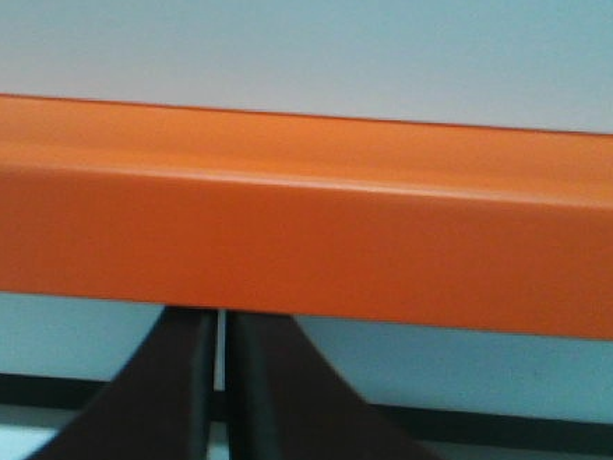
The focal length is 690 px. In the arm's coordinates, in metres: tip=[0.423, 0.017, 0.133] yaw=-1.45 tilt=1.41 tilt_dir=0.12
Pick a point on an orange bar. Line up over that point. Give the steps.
Orange bar: pixel (521, 231)
Spot straight below the gripper: (227, 318)
Gap right in the picture ≈ 0.039 m
Gap up in the picture ≈ -0.015 m (measured in the arm's xy plane; from this camera angle, the point appears above the landing spot)
Picture right, in the arm's axes = (cos(yaw), sin(yaw)) = (cos(-1.45), sin(-1.45)) = (0.121, -0.993)
Picture up, in the arm's axes = (-sin(yaw), cos(yaw)) = (0.993, 0.121)
Move = gap right × picture right + gap up × picture up = 0.039 × (0.121, -0.993) + (-0.015) × (0.993, 0.121) = (-0.010, -0.041) m
Goal = tip + move = (0.423, 0.017) + (-0.010, -0.041) = (0.413, -0.024) m
Distance to move = √((-0.010)² + (-0.041)²) = 0.042 m
Lined up already (within 0.02 m)? 0.042 ≥ 0.02, so no
